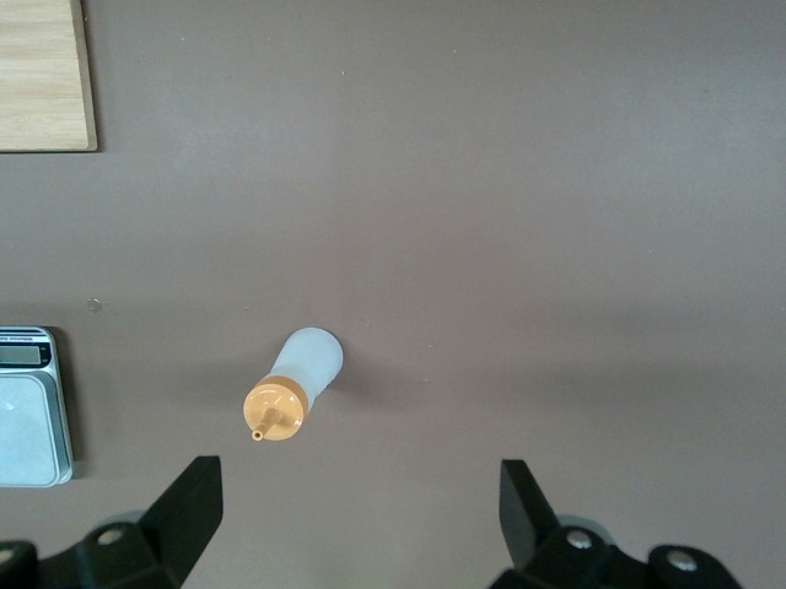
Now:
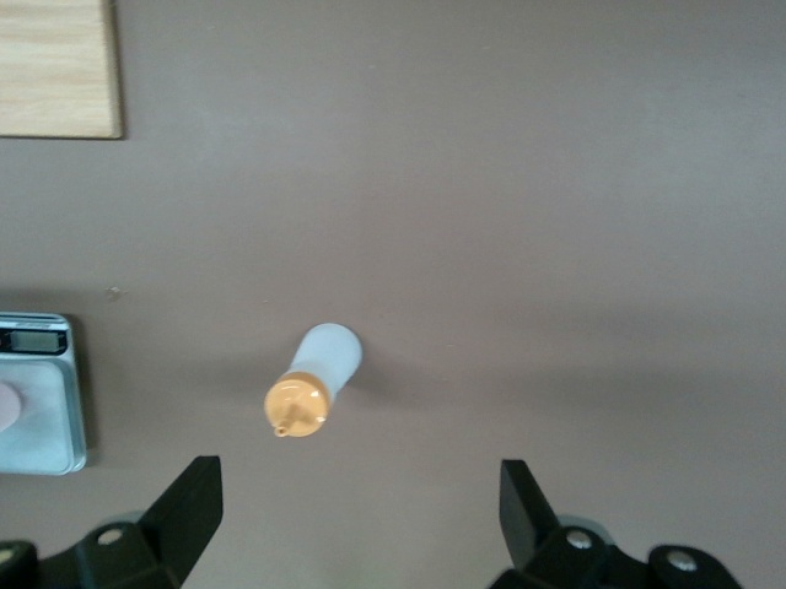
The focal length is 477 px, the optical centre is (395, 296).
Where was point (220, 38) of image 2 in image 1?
[192, 49]
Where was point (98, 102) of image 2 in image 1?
[74, 115]
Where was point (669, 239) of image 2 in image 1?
[642, 235]
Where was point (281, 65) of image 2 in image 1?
[254, 74]
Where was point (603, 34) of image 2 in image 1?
[569, 35]
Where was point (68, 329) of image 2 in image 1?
[50, 342]
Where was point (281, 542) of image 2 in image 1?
[271, 548]
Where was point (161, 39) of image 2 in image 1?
[134, 52]
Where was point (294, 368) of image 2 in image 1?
[272, 373]
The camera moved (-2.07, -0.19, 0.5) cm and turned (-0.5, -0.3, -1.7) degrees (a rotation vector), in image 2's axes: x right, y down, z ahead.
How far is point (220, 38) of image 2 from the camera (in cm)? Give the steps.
Same point in image 1: (192, 49)
Lens distortion: small
With the camera's turn undone = (192, 49) rotated by (0.5, 0.3, 1.7) degrees = (202, 38)
Parallax in x = 202 - 220 = -18 px
Pixels from centre = 202 - 395 = -193 px
Depth = (focal length · move right - pixels from centre · move ahead) / parallax = (477 · (-2.07) - (-193) · 0.5) / (-18) = (-987.39 - (-96.5)) / (-18) = -890.89 / (-18) = 49.5 cm
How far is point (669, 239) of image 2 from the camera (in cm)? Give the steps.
Same point in image 1: (642, 235)
Lens distortion: small
With the camera's turn undone = (642, 235) rotated by (0.5, 0.3, 1.7) degrees = (647, 238)
Parallax in x = 647 - 669 = -22 px
Pixels from centre = 647 - 395 = 252 px
Depth = (focal length · move right - pixels from centre · move ahead) / parallax = (477 · (-2.07) - 252 · 0.5) / (-22) = (-987.39 - 126) / (-22) = -1113.39 / (-22) = 50.6 cm
